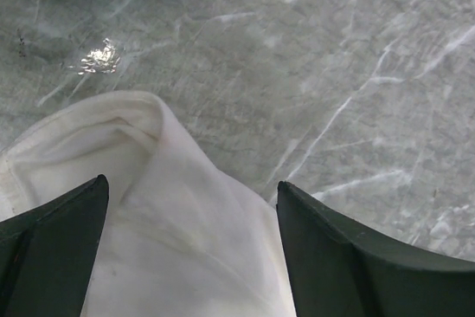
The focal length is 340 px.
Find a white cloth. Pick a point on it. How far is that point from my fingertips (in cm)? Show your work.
Where the fingertips would meet: at (191, 188), depth ≈ 14.9 cm
White cloth: at (189, 280), depth ≈ 19.3 cm
Ahead = object depth - fingertip depth = 19.3 - 14.9 = 4.4 cm
Right of the fingertips ≈ -0.3 cm
Down from the fingertips ≈ 5.8 cm
Straight-line distance = sqrt(ahead^2 + right^2 + down^2) = sqrt(4.4^2 + (-0.3)^2 + 5.8^2) = 7.3 cm
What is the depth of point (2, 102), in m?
0.159
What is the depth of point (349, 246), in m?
0.078
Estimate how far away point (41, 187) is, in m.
0.162
